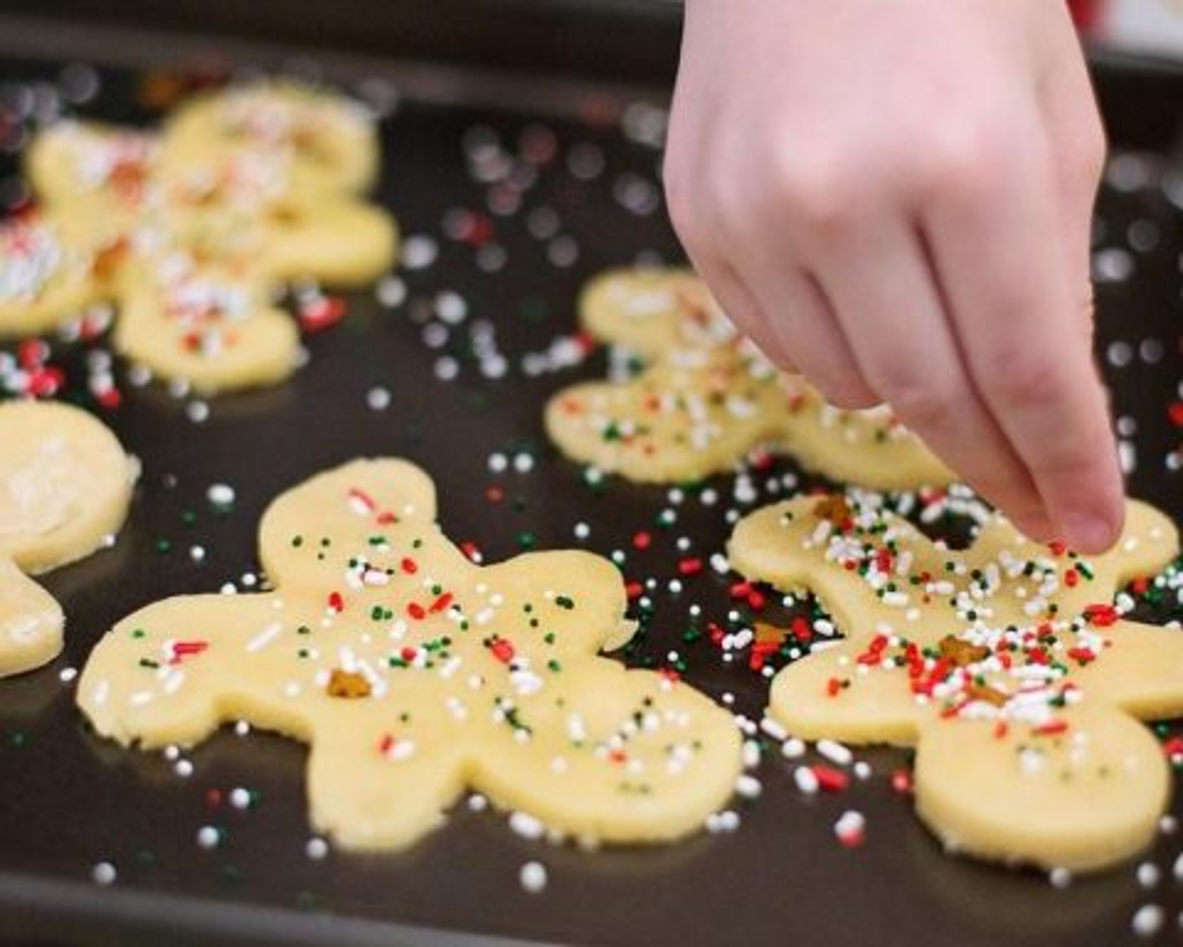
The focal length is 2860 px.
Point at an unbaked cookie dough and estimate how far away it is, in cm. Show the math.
Location: (425, 676)
Edges: (119, 622), (740, 755)
Apparent size = √((740 − 119)² + (755 − 622)²) = 635 px
Physical size ≈ 8.8 cm
Depth = focal length × physical size ÷ apparent size = 2860 × 8.8 ÷ 635 = 39.6 cm
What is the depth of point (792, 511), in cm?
43.1
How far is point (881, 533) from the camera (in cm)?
42.5
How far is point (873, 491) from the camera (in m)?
0.441
